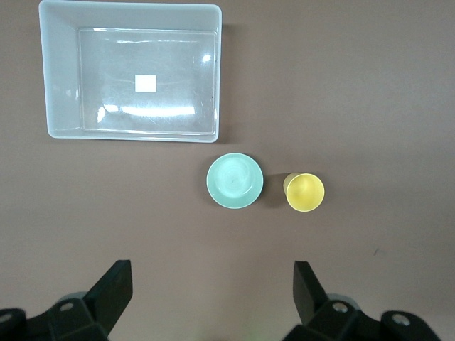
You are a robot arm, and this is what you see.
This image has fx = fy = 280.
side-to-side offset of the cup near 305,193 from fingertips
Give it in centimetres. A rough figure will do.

17 centimetres to the right

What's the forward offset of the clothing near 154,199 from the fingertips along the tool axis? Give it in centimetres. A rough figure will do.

no clothing in view

